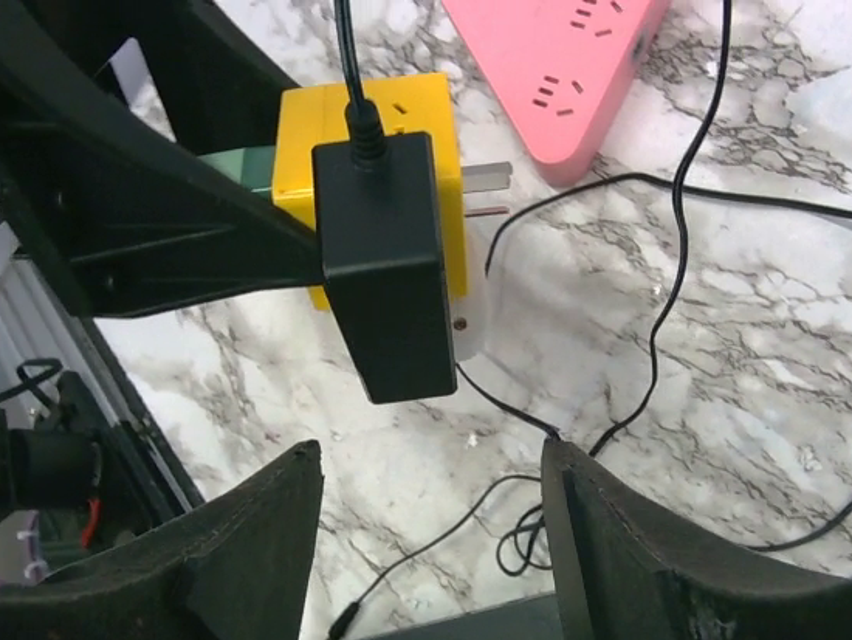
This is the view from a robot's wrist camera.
Question: If the pink power strip were stacked directly on top of the black adapter plug, which way would the pink power strip have to shift sideways in the image: right or left?
Answer: left

Question: Were this image turned on its side clockwise, would the black adapter plug be shown above or below the pink power strip?
Answer: above

Question: First claim: the pink power strip is closer to the camera than the black adapter plug. Second claim: the black adapter plug is closer to the camera than the pink power strip. Which should be accepted, the first claim or the second claim?
Answer: the second claim

Question: A caption banner slides in from one edge of the photo. From which edge, top or bottom, must it come to cover the black adapter plug before the pink power strip?
Answer: bottom

